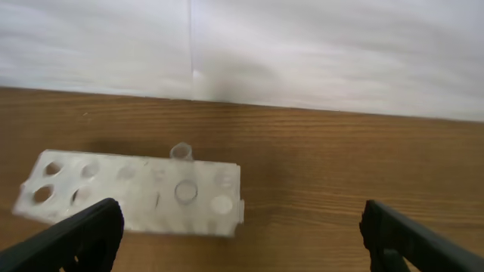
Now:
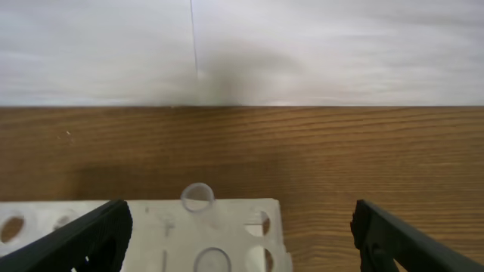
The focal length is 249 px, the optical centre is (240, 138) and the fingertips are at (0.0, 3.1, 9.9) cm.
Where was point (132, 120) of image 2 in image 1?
[138, 107]
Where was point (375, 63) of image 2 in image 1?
[338, 76]
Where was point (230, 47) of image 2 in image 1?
[219, 56]
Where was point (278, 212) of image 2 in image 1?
[239, 174]
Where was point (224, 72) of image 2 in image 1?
[214, 75]
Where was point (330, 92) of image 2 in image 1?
[301, 97]
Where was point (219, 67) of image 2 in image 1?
[210, 71]
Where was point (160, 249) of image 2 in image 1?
[154, 191]
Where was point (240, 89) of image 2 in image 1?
[227, 89]
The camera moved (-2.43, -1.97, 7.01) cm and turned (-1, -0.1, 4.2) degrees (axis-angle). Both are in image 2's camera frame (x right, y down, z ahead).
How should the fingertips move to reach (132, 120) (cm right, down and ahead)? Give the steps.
Match in image 1: (138, 107)
Lens distortion: small
With the camera's turn undone = (138, 107) rotated by (1, 0.1, -4.2) degrees = (136, 110)
Parallax in y = 110 - 120 = -10 px
Pixels from centre = 110 - 138 = -28 px
Depth = (focal length × move down - pixels from centre × move ahead) / parallax = (249 × (-1.97) - (-28) × 7.01) / (-10) = (-490.53 - (-196.28)) / (-10) = -294.25 / (-10) = 29.4 cm
Right of the camera = (x - centre x) × depth / focal length = (132 - 240) × 29.4 / 249 = -12.8 cm
Down from the camera = (y - centre y) × depth / focal length = (120 - 138) × 29.4 / 249 = -2.1 cm
Offset = (right, down, depth) - fingertips = (-12.8, -2.1, 29.4) - (0.0, 3.1, 9.9) = (-12.8, -5.2, 19.5) cm
Is that point where the fingertips would close? no
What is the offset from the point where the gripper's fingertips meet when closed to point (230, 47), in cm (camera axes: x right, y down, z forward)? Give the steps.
Match in image 1: (219, 56)
Lens distortion: small
With the camera's turn undone = (219, 56) rotated by (1, 0.1, -4.2) degrees = (213, 53)
Parallax in x = 213 - 230 = -17 px
Pixels from centre = 213 - 240 = -27 px
Depth = (focal length × move right - pixels from centre × move ahead) / parallax = (249 × (-2.43) - (-27) × 7.01) / (-17) = (-605.07 - (-189.27)) / (-17) = -415.8 / (-17) = 24.5 cm
Right of the camera = (x - centre x) × depth / focal length = (230 - 240) × 24.5 / 249 = -1.0 cm
Down from the camera = (y - centre y) × depth / focal length = (47 - 138) × 24.5 / 249 = -9.0 cm
Offset = (right, down, depth) - fingertips = (-1.0, -9.0, 24.5) - (0.0, 3.1, 9.9) = (-1.0, -12.1, 14.6) cm
Is that point where the fingertips would close? no
